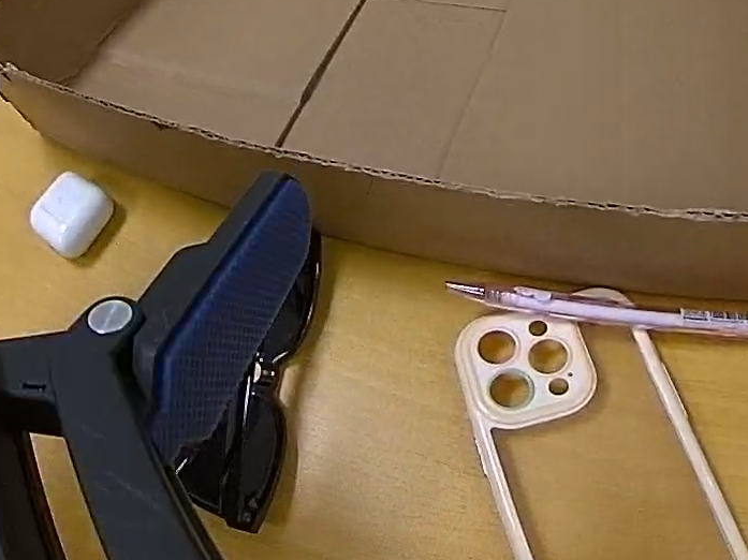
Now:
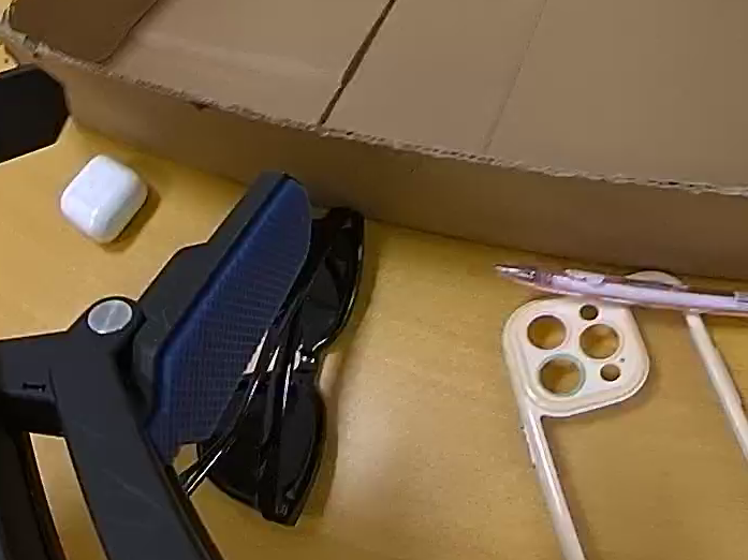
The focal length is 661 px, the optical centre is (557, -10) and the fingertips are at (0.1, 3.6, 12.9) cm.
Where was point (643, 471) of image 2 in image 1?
[592, 482]
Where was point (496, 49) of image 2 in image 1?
[451, 70]
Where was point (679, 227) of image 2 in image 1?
[625, 247]
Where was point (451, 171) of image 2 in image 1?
[402, 191]
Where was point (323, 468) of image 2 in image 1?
[284, 477]
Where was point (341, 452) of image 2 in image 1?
[301, 462]
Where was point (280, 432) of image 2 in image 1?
[242, 442]
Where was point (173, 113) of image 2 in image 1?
[135, 132]
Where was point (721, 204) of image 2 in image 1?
[661, 225]
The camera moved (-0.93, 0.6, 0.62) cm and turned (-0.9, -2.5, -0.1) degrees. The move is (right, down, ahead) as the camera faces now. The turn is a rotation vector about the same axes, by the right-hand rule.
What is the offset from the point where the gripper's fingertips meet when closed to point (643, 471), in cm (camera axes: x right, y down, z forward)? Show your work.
In image 1: (592, 482)
Lens distortion: too large to triangulate
Depth: about 18.6 cm
Right of the camera: about 3.0 cm
Down from the camera: about 16.9 cm
From the fingertips = (right, down, depth) - fingertips = (3.0, 16.9, 18.6) - (0.1, 3.6, 12.9) = (2.9, 13.3, 5.7) cm
Between the fingers? no
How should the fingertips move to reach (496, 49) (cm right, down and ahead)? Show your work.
In image 1: (451, 70)
Lens distortion: small
Corrected for the turn = (451, 70) rotated by (0.9, 2.5, 0.1) degrees = (480, 59)
Parallax in x = 480 - 496 = -16 px
Pixels from centre = 480 - 557 = -77 px
Depth = (focal length * move right - pixels from centre * move ahead) / parallax = (661 * (-0.93) - (-77) * 0.62) / (-16) = (-614.73 - (-47.74)) / (-16) = -566.99 / (-16) = 35.4 cm
Right of the camera = (x - centre x) * depth / focal length = (496 - 557) * 35.4 / 661 = -3.3 cm
Down from the camera = (y - centre y) * depth / focal length = (49 - (-10)) * 35.4 / 661 = 3.2 cm
From the fingertips = (right, down, depth) - fingertips = (-3.3, 3.2, 35.4) - (0.1, 3.6, 12.9) = (-3.4, -0.4, 22.5) cm
Between the fingers? no
